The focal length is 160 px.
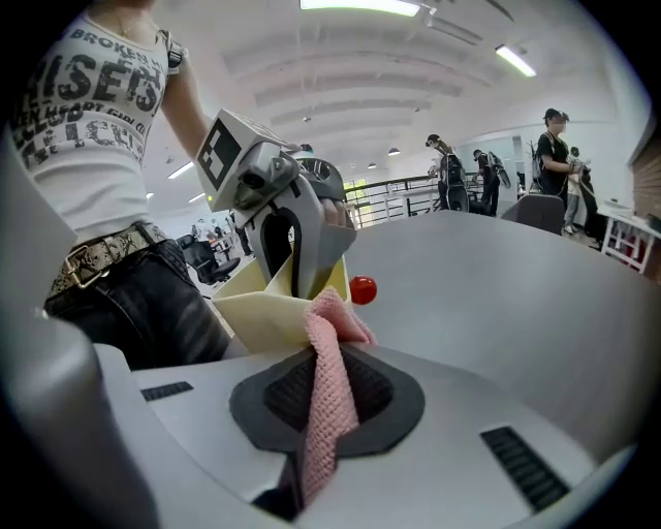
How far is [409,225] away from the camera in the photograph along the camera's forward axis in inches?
22.47

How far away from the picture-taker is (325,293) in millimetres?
106

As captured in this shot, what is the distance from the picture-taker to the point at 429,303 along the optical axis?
7.69 inches

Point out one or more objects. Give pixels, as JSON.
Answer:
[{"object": "small red ball", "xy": [363, 289]}, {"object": "pink knitted cloth", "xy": [328, 382]}]

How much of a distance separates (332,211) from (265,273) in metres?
0.092

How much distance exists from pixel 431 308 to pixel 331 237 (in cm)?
16.9

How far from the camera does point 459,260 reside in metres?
0.264

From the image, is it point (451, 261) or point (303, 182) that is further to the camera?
point (451, 261)

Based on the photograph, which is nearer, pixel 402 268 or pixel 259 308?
pixel 259 308

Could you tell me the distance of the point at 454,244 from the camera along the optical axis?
1.091ft

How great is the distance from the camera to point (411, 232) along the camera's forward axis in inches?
19.10

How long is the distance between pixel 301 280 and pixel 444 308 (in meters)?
0.188

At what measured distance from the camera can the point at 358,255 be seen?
0.418 meters

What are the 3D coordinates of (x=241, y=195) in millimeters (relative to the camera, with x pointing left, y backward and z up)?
(90, -134, 65)

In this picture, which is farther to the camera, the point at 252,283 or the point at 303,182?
the point at 252,283

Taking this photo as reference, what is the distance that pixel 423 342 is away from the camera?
146 millimetres

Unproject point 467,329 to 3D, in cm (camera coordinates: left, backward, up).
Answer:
(-15.5, -13.8, -7.8)

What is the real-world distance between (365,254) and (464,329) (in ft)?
0.981
